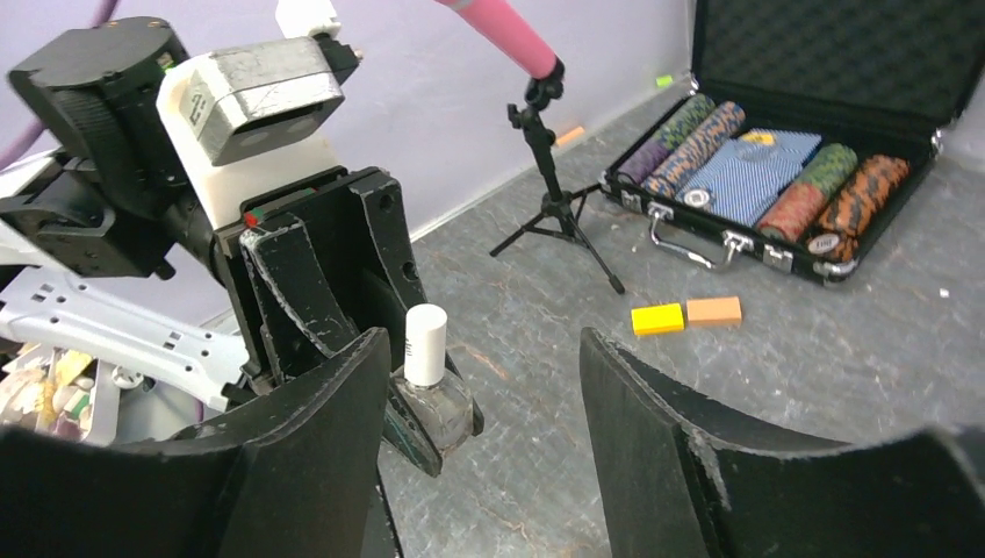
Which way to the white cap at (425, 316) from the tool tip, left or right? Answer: left
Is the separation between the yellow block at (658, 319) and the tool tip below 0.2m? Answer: no
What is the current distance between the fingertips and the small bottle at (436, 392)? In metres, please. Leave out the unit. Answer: 0.070
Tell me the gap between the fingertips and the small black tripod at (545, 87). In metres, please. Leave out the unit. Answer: 0.409
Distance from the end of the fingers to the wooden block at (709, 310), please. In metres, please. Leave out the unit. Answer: 0.420
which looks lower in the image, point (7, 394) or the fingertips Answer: point (7, 394)
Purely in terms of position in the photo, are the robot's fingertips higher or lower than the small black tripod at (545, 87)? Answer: lower
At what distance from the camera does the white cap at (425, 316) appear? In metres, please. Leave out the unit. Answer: 0.191
